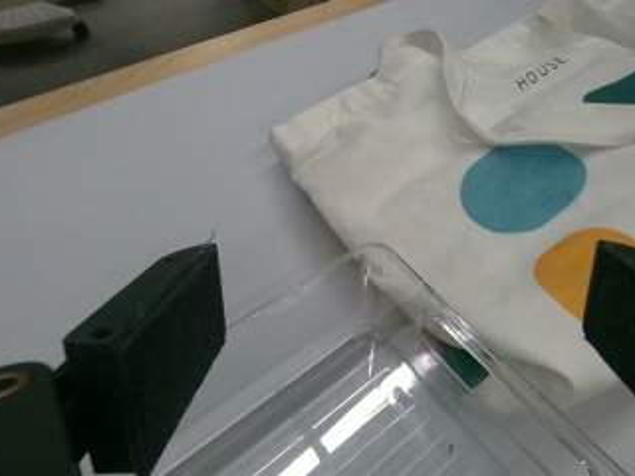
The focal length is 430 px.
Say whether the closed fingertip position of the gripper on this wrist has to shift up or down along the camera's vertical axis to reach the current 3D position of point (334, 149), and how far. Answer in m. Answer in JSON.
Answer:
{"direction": "up", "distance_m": 0.069}

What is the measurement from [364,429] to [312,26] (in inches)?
16.12

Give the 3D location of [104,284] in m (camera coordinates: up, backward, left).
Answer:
(-0.028, -0.271, 0.127)

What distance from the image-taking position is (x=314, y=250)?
279 mm

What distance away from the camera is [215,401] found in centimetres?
22.2

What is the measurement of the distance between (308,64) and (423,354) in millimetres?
305

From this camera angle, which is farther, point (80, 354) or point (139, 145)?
point (139, 145)

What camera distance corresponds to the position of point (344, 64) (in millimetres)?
417

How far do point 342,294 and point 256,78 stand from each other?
0.804 feet

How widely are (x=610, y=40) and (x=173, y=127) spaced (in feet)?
1.22

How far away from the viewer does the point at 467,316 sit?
0.20 meters

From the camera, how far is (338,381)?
0.22 m

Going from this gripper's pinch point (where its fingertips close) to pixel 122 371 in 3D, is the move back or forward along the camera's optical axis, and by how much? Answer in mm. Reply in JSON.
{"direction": "back", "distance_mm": 50}

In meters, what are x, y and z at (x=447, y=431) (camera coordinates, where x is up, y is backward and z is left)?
(-0.095, -0.205, -0.064)

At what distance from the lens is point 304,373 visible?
0.747ft

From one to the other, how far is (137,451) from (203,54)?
0.46 meters

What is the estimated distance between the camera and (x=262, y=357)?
0.23 meters

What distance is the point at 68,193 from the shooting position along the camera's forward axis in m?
0.32

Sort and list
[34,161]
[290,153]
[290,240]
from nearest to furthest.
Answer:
[290,240] → [290,153] → [34,161]

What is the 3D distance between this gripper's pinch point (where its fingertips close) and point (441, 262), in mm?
123

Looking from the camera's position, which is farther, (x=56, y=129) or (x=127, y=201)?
(x=56, y=129)

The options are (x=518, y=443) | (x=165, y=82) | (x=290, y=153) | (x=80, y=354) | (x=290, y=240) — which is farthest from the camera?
(x=165, y=82)

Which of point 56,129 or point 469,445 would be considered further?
point 56,129

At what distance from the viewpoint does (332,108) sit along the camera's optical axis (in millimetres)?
324

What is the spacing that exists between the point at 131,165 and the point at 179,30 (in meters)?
1.55

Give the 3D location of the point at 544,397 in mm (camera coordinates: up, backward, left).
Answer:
(-69, -177, -98)

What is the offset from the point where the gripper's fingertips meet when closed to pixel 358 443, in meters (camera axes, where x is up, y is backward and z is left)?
(-0.091, -0.093, 0.001)
